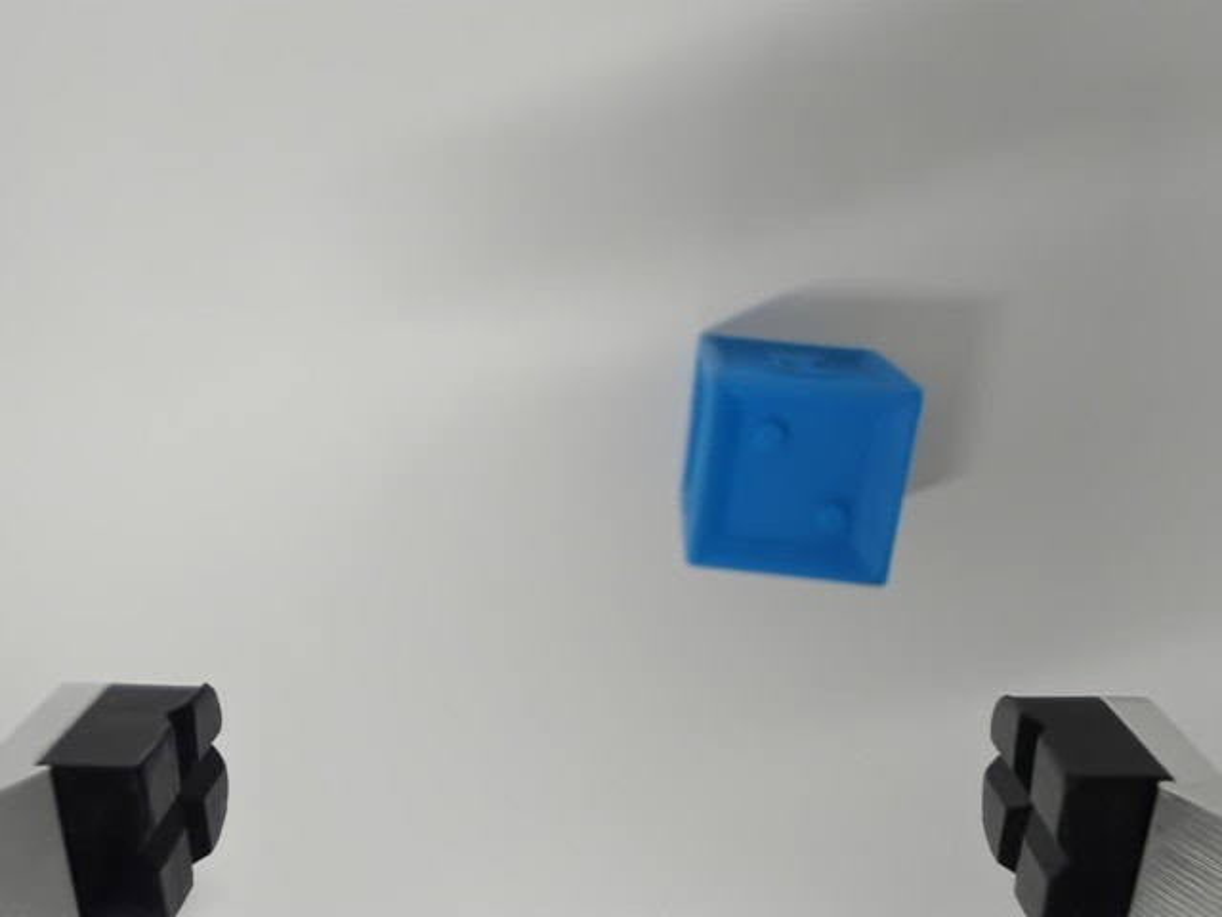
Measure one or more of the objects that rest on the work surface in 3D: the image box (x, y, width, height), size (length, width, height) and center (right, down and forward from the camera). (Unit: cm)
- blue cube: [684, 334, 238, 251]; [5.7, 5.7, 5.6]; [5.0, -0.4, 28.2] cm

